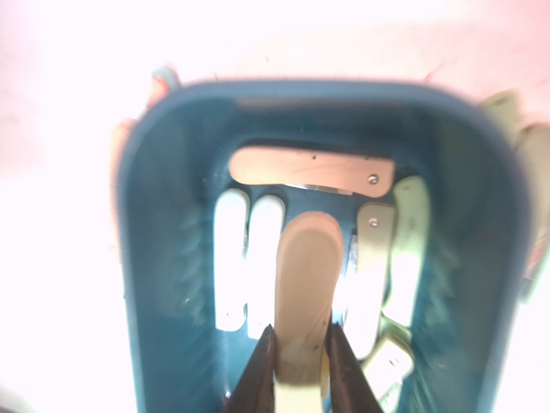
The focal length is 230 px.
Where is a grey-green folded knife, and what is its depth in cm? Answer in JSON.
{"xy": [373, 250], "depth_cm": 14.6}
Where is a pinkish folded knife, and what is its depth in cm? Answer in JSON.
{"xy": [307, 169], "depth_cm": 14.4}
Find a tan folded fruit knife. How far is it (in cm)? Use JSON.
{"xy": [307, 264], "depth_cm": 7.8}
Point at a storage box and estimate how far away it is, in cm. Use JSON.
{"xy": [147, 250], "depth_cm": 12.7}
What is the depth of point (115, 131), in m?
0.174
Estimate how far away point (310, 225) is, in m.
0.076
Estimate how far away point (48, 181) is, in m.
0.191
